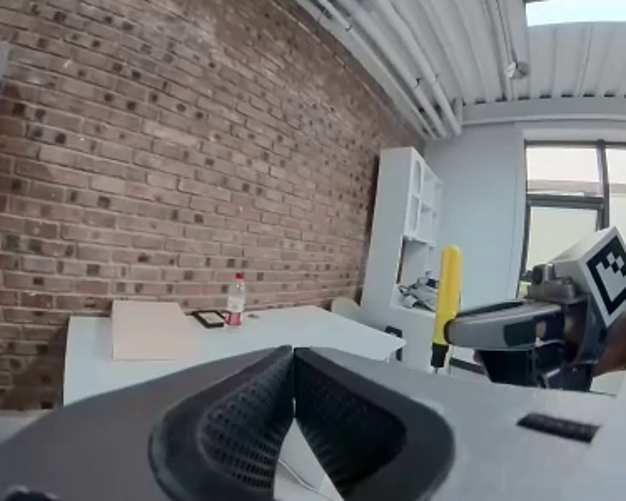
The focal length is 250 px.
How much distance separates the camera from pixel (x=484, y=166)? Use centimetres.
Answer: Pixel (x=484, y=166) sits about 249 cm away.
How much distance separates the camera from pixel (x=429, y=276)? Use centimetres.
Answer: Pixel (x=429, y=276) sits about 242 cm away.
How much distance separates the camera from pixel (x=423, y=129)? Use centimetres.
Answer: Pixel (x=423, y=129) sits about 269 cm away.
